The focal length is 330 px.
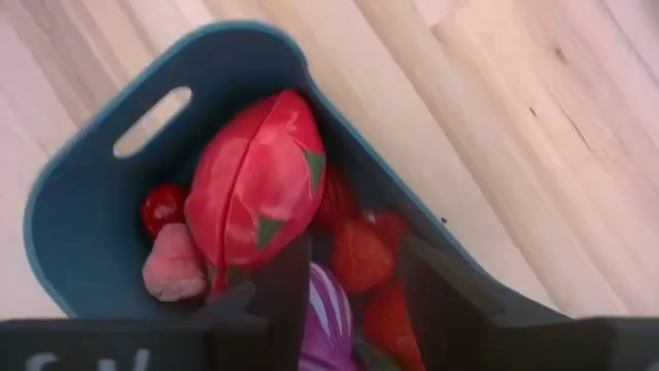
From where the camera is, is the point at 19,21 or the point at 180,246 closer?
the point at 180,246

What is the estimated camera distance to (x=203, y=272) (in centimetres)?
12.2

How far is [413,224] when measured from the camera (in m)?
0.130

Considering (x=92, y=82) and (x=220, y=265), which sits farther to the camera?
(x=92, y=82)

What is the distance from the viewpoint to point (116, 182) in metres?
0.121

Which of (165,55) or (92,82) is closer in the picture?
(165,55)

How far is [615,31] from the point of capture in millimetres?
159

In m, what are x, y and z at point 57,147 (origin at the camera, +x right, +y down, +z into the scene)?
(-0.130, -0.019, 0.159)

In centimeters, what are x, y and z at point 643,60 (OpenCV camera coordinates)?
(15.1, -6.1, 15.9)

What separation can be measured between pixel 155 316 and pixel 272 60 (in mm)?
99

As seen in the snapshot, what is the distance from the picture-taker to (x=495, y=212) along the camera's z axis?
0.159 metres

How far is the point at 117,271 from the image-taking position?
118 millimetres

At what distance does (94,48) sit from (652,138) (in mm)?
271

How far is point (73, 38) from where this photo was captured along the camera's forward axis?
0.159 metres

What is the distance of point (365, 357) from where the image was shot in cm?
12.4

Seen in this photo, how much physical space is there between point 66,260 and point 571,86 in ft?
0.719

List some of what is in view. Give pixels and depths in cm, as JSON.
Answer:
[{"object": "large red-pink fruit", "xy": [258, 186], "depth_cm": 11.0}]

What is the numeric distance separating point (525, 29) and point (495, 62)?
0.022 m
